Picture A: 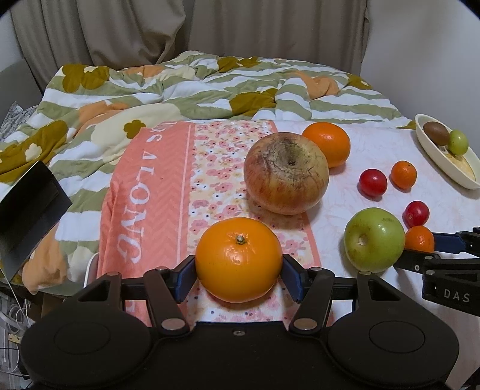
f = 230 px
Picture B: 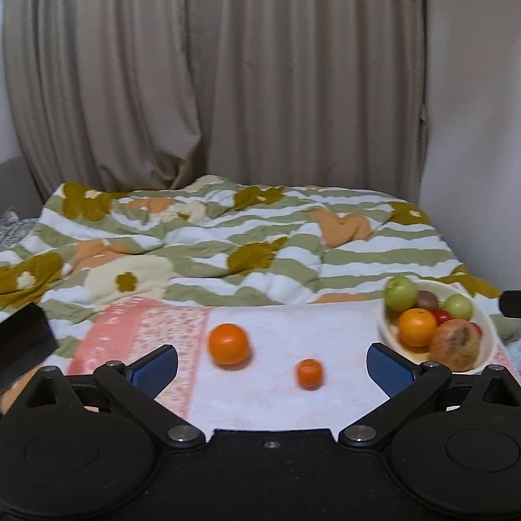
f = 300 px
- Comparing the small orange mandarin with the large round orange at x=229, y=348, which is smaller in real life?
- the small orange mandarin
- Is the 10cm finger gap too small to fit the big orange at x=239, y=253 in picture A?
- no
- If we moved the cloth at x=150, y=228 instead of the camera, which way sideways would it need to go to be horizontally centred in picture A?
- right
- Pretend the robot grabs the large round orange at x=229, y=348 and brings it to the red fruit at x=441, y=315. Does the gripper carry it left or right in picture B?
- right
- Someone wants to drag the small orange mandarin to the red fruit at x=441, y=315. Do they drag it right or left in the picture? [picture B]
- right
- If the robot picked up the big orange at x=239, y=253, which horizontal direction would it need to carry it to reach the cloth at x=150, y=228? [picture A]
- left
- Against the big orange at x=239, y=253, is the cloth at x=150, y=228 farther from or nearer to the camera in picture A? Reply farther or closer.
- farther
